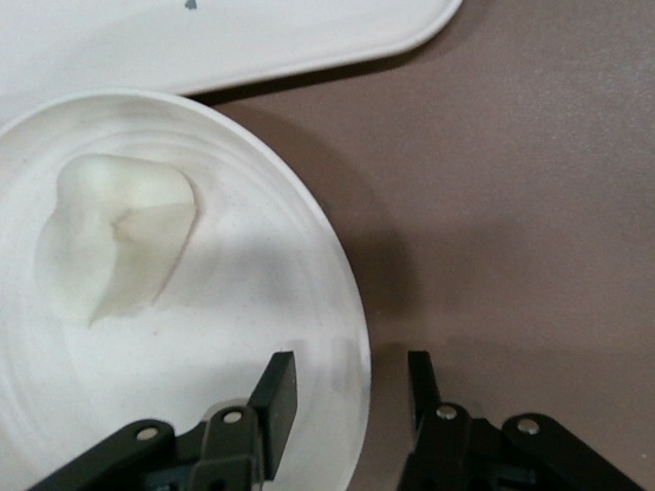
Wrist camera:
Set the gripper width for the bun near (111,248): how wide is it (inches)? 2.3
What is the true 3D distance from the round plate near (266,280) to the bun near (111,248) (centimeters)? 6.1
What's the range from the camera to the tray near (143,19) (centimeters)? 18.9
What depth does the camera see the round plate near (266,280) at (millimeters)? 183
